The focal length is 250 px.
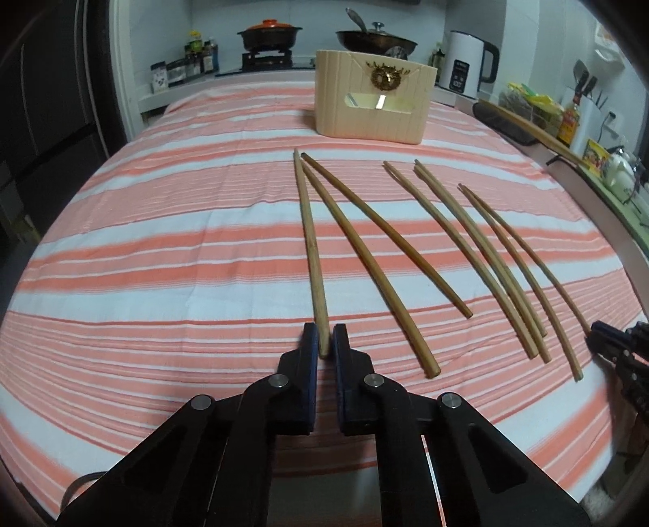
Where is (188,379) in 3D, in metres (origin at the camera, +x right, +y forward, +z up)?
(-0.068, 0.105, -0.056)

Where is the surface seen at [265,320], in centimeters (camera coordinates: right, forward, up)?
(-3.1, 13.1, -2.8)

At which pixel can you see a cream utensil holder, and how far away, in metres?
[373,106], 0.272 metres

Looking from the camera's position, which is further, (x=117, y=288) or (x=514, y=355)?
(x=117, y=288)

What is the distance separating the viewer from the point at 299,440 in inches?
3.58

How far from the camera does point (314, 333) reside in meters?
0.116

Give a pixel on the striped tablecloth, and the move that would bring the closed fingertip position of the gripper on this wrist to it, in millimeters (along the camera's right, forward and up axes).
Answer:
[162, 251], offset (-119, 30, 47)

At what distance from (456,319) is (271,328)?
0.108 meters

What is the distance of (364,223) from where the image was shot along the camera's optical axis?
0.187 m

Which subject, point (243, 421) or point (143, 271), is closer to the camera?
point (243, 421)

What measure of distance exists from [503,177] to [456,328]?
29.7 cm

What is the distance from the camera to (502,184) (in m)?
0.267

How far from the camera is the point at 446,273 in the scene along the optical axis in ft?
0.520

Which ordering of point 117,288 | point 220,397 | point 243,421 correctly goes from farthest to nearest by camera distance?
1. point 117,288
2. point 220,397
3. point 243,421

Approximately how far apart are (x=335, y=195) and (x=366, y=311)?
0.380 feet

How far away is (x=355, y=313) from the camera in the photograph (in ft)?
0.449

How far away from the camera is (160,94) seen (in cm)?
50.5

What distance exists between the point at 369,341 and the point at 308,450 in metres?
0.063

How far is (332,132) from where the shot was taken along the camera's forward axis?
0.302 meters
